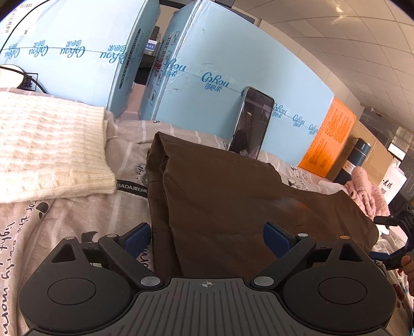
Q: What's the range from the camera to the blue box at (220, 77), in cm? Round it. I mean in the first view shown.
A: The distance between the camera and the blue box at (220, 77) comes out to 31 centimeters.
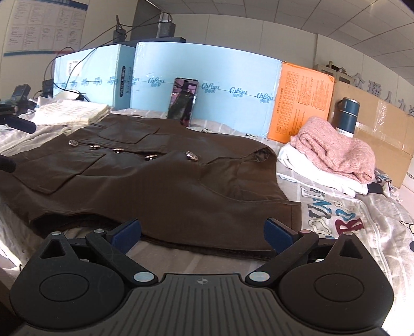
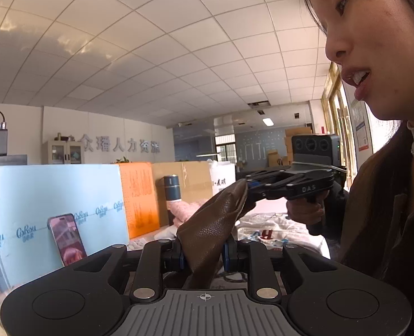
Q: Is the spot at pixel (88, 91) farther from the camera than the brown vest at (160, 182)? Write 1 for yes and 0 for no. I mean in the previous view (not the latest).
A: 1
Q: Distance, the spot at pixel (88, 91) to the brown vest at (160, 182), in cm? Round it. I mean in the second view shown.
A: Straight-line distance, the spot at pixel (88, 91) to the brown vest at (160, 182): 70 centimeters.
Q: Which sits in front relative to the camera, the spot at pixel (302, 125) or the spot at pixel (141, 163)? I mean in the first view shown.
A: Between the spot at pixel (302, 125) and the spot at pixel (141, 163), the one closer to the camera is the spot at pixel (141, 163).
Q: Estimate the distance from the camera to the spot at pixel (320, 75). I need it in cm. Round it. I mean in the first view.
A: The camera is separated from the spot at pixel (320, 75) by 378 centimeters.
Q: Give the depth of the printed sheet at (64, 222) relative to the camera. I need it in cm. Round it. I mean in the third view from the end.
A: The depth of the printed sheet at (64, 222) is 12 centimeters.
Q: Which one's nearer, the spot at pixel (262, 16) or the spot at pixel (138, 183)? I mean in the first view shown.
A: Checking the spot at pixel (262, 16) against the spot at pixel (138, 183), the one with less depth is the spot at pixel (138, 183).
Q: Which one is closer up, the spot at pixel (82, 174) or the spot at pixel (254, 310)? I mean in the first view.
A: Comparing how far the spot at pixel (82, 174) and the spot at pixel (254, 310) are from the camera, the nearer is the spot at pixel (254, 310).
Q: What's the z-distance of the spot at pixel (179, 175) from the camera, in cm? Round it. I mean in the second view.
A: In camera coordinates, the spot at pixel (179, 175) has a depth of 25 centimeters.
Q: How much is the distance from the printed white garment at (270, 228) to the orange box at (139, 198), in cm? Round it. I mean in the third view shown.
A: From the printed white garment at (270, 228) to the orange box at (139, 198) it is 51 centimeters.
